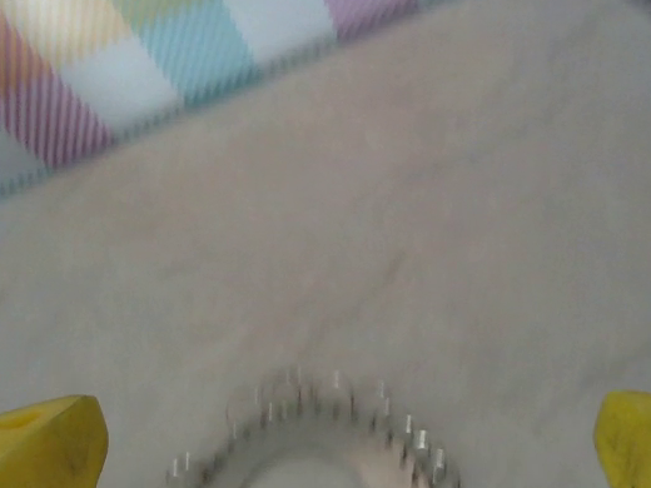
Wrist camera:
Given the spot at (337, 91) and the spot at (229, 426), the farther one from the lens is the spot at (337, 91).
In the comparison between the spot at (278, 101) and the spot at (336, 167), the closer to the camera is the spot at (336, 167).
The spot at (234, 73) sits 50.4 cm from the camera.
